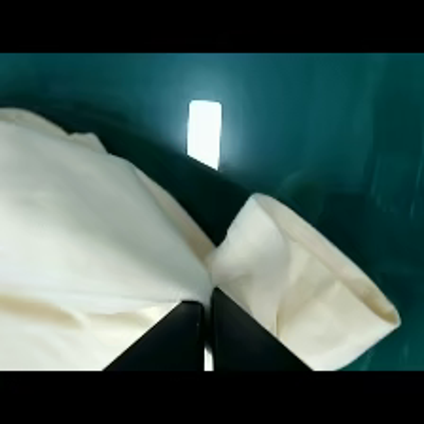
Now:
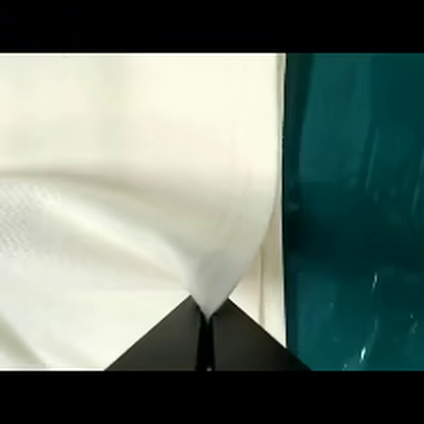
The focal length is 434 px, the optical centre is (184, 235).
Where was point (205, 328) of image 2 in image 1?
on the gripper
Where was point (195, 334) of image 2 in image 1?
on the gripper
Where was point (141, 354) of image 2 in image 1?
on the gripper
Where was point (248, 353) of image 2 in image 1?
on the gripper
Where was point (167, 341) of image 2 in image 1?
on the gripper
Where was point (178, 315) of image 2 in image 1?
on the gripper
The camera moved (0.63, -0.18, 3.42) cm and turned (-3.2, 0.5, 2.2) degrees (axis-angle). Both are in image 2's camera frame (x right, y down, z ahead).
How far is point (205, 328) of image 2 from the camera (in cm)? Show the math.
Match in image 1: it moves with the camera, so can't triangulate
Depth by eye ≈ 13.2 cm
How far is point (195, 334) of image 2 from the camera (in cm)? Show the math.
Match in image 1: it moves with the camera, so can't triangulate
Depth by eye ≈ 12.3 cm
